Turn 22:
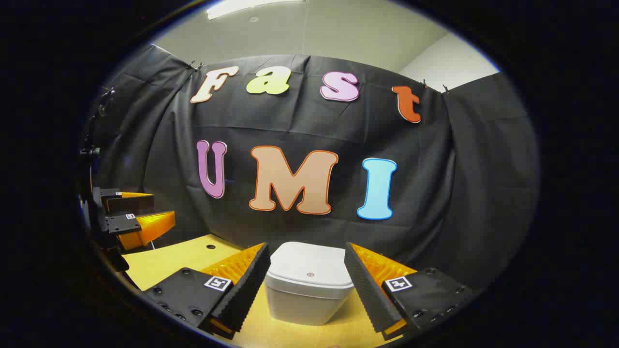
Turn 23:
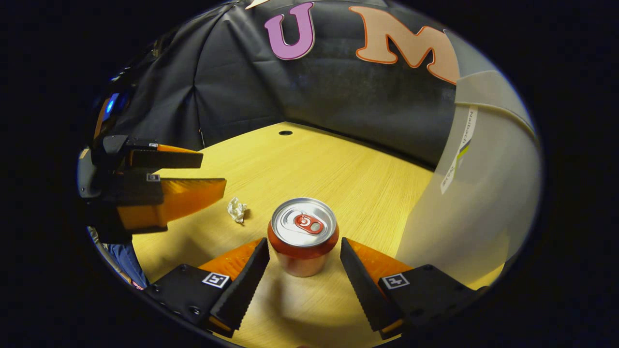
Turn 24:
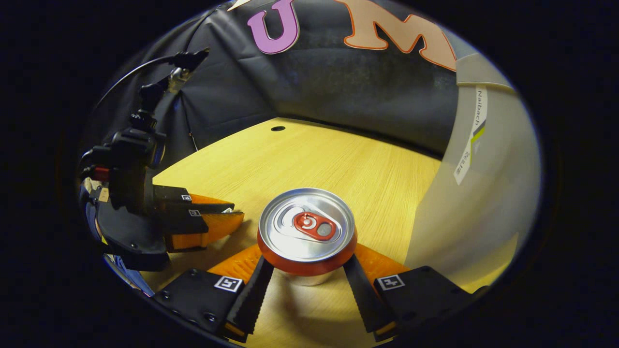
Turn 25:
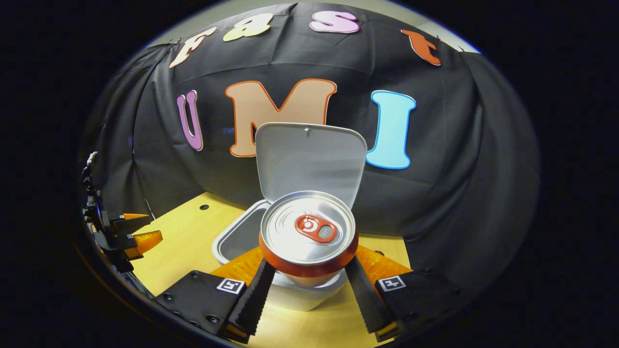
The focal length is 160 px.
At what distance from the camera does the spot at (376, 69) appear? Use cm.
33.8

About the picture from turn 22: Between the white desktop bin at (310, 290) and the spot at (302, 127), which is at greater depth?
spot at (302, 127)

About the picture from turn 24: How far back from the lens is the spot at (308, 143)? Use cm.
41.6

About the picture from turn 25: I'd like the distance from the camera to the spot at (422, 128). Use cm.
38.6

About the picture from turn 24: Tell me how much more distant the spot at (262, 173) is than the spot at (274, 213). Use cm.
21.9

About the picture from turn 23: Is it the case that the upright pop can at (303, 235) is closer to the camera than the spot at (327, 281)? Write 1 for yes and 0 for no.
1

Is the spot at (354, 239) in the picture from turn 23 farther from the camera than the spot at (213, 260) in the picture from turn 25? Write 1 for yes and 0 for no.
0

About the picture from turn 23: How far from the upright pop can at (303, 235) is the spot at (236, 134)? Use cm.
67.9

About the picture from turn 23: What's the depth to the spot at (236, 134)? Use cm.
63.6

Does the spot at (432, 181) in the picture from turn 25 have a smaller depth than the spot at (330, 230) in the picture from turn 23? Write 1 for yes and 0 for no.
0

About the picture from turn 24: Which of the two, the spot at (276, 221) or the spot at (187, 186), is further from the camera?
spot at (187, 186)

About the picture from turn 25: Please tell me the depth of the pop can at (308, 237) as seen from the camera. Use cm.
8.6

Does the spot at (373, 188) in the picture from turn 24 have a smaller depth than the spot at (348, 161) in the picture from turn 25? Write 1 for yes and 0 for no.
0

